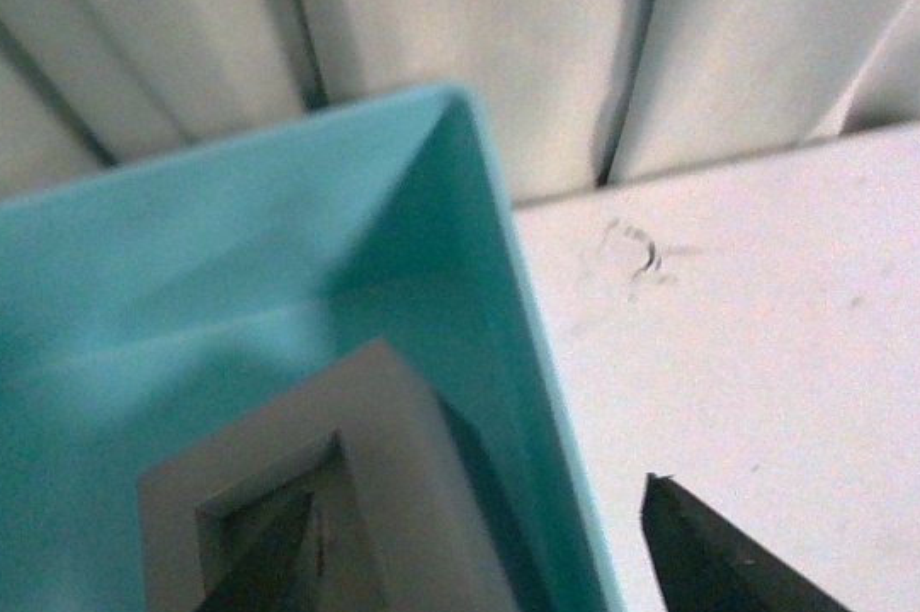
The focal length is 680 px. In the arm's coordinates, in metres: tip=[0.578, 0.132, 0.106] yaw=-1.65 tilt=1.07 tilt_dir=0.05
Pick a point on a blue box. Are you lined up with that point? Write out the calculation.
Blue box: at (50, 339)
Spot straight below the gripper: (494, 596)
Offset right in the picture ≈ -0.202 m
Offset up in the picture ≈ 0.126 m
Picture right, in the arm's axes = (cos(yaw), sin(yaw)) = (cos(-1.65), sin(-1.65)) = (-0.079, -0.997)
Picture up, in the arm's axes = (-sin(yaw), cos(yaw)) = (0.997, -0.079)
Move = offset right · picture right + offset up · picture up = -0.202 · (-0.079, -0.997) + 0.126 · (0.997, -0.079) = (0.142, 0.191) m
Goal = tip + move = (0.578, 0.132) + (0.142, 0.191) = (0.720, 0.323) m
Distance to move = √(0.142² + 0.191²) = 0.238 m
Lined up (within 0.02 m)? 0.238 ≥ 0.02, so no
